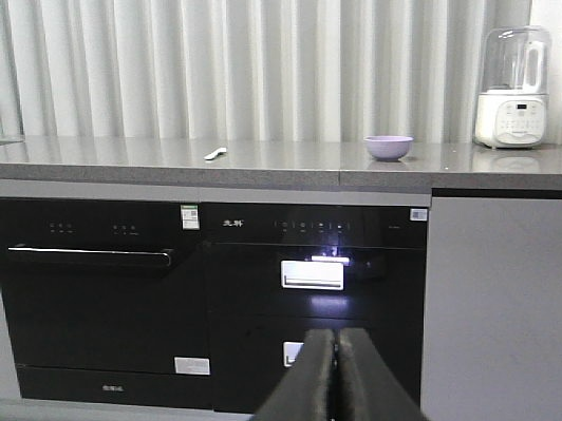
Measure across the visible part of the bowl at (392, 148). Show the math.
True size ≈ 11.1 cm
Endpoints: (367, 148), (409, 148)
Size in pixels = 409 - 367 = 42 px
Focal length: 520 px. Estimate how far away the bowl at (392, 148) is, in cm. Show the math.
Depth = focal length × true size / size in pixels = 520 × 11.1 / 42 = 137.4 cm
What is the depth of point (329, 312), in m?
1.397
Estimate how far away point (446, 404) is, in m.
1.424
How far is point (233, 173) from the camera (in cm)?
128.7
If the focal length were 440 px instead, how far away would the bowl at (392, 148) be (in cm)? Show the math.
Depth = focal length × true size / size in pixels = 440 × 11.1 / 42 = 116.3 cm
